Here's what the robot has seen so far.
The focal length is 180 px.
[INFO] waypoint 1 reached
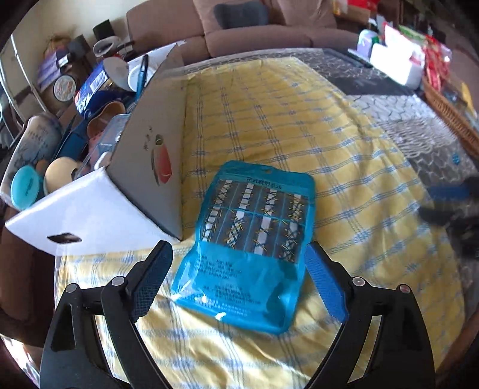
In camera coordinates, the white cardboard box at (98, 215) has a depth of ten centimetres.
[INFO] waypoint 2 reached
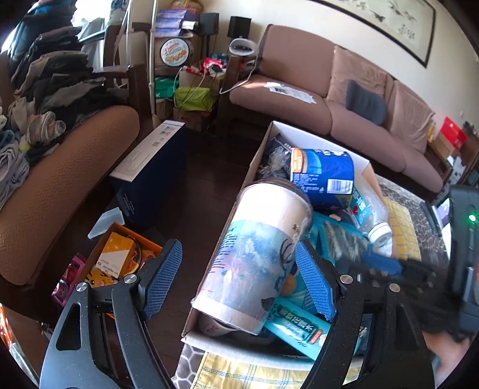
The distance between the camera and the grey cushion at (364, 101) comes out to ninety-eight centimetres.
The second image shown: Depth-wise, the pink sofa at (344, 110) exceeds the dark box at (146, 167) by forty-three centimetres.
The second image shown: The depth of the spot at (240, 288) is eleven centimetres.
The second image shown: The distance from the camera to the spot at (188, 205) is eighty-three centimetres.
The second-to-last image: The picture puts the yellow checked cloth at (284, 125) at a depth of twenty-four centimetres.
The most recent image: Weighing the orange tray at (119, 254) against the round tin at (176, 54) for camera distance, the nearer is the orange tray.
